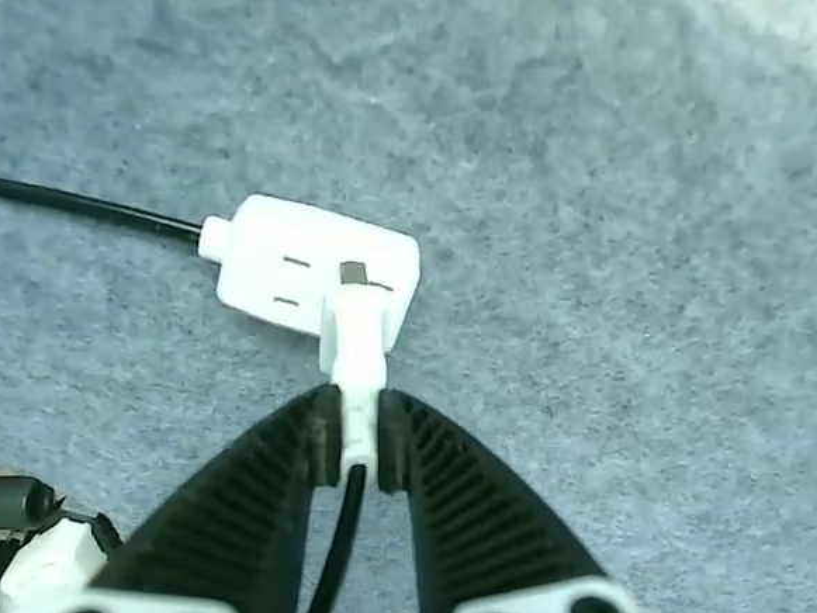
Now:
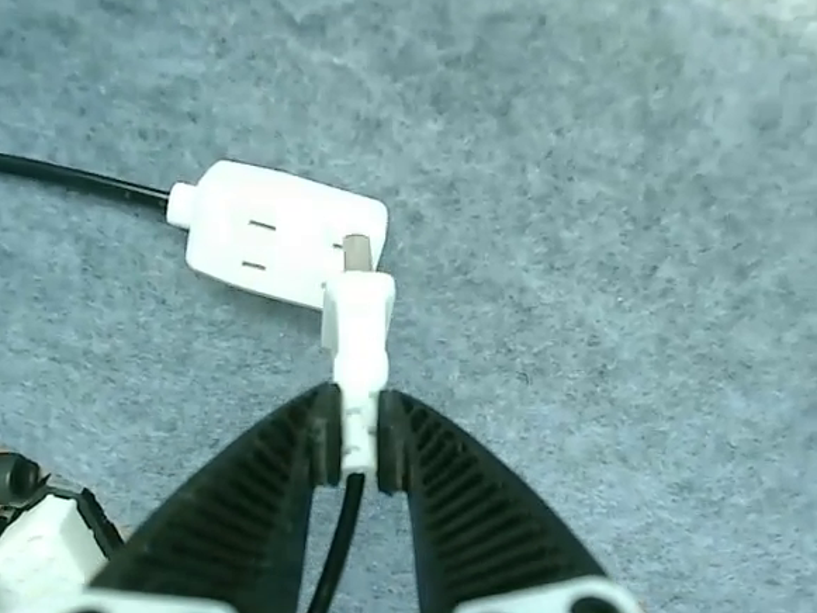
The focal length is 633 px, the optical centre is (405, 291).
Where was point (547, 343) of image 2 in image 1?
[572, 378]
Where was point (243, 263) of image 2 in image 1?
[276, 298]
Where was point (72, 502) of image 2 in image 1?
[86, 526]
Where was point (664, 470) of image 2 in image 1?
[684, 502]
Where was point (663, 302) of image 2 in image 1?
[687, 341]
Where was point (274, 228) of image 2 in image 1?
[309, 265]
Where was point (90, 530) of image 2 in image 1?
[104, 554]
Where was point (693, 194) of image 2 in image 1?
[723, 238]
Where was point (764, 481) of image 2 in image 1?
[782, 514]
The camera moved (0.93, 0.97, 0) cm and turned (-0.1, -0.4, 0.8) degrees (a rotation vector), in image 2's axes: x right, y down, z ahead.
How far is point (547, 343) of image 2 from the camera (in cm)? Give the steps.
In image 1: (572, 378)
Lens distortion: small
Without the rotation = (572, 378) rotated by (0.1, 0.4, -0.8) degrees = (578, 375)
Shift in y = 375 − 343 = 32 px
Pixels from centre = 375 − 291 = 84 px
Depth = (focal length × move down − pixels from centre × move ahead) ÷ shift = (633 × 0.97 − 84 × 0) ÷ 32 = (614.01 − 0) ÷ 32 = 614.01 ÷ 32 = 19.2 cm
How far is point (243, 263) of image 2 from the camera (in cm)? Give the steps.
In image 1: (276, 298)
Lens distortion: small
Without the rotation = (276, 298) rotated by (0.1, 0.4, -0.8) degrees = (281, 299)
Shift in x = 281 − 243 = 38 px
Pixels from centre = 281 − 405 = -124 px
Depth = (focal length × move right − pixels from centre × move ahead) ÷ shift = (633 × 0.93 − (-124) × 0) ÷ 38 = (588.69 − 0) ÷ 38 = 588.69 ÷ 38 = 15.5 cm
